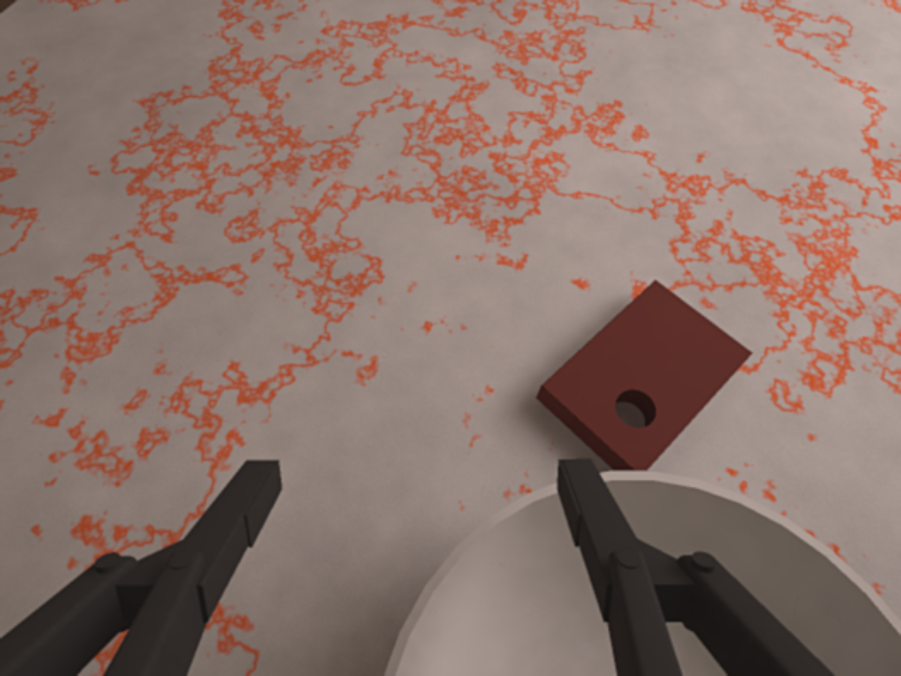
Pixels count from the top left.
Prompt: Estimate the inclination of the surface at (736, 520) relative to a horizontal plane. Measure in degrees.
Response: 72°.

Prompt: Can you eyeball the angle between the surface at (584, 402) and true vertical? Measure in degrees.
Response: 90°.

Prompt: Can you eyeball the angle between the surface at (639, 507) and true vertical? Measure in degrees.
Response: 27°.

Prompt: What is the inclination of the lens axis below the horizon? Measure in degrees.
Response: 62°.

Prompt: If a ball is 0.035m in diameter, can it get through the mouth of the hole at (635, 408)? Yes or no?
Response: No.

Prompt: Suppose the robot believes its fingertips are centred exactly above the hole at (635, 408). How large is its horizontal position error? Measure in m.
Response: 0.099m.

